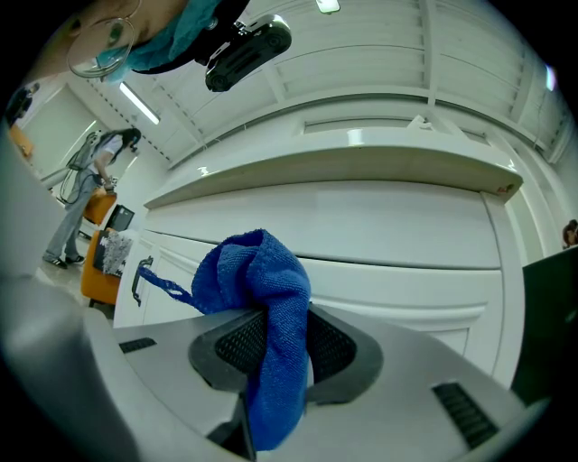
is the blue cloth at pixel (x=260, y=282) closer than 3.8 centimeters to the camera
=> no
Please estimate how far point (x=247, y=201) lies from the blue cloth at pixel (x=260, y=282).
=> 14.2 centimeters
I'd like the distance from the camera to point (x=303, y=122).
=> 152.3 centimeters
From the camera's viewpoint, is point (x=272, y=291) closer in than point (x=404, y=180)?
=> yes
Compare the depth of point (x=312, y=163) and point (x=247, y=201); which is closer to the camera?
=> point (x=312, y=163)
At what distance from the camera does point (x=303, y=247) appear?
=> 13.1 centimeters
